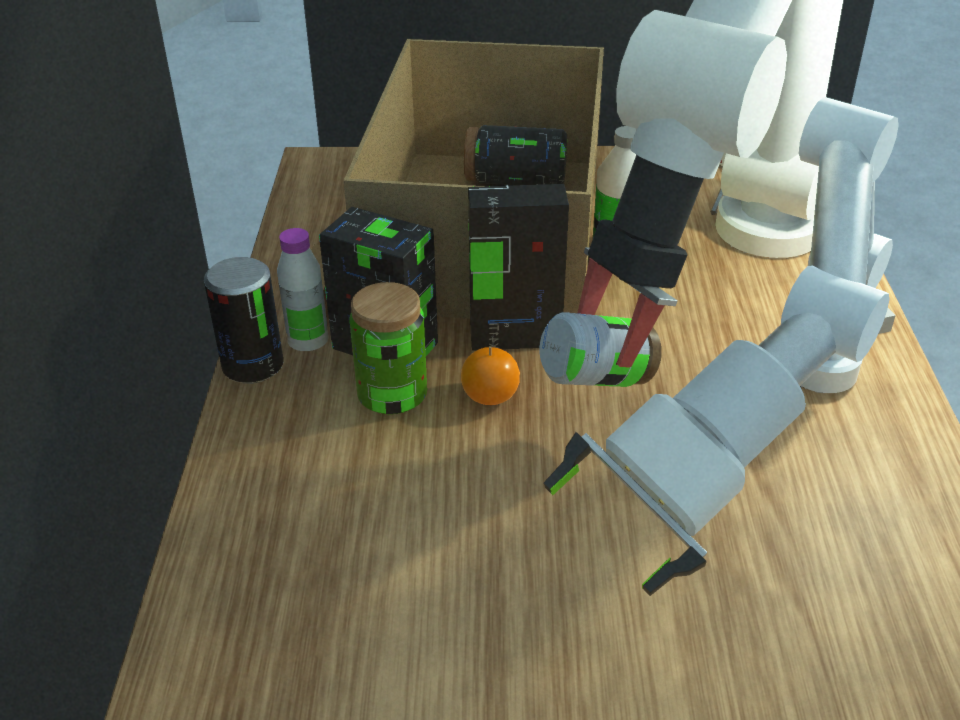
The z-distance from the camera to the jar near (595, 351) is 0.954 meters.
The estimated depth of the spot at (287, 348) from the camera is 1.186 meters.
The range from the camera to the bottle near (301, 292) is 1.133 meters.
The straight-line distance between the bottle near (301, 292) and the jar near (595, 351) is 0.347 meters.
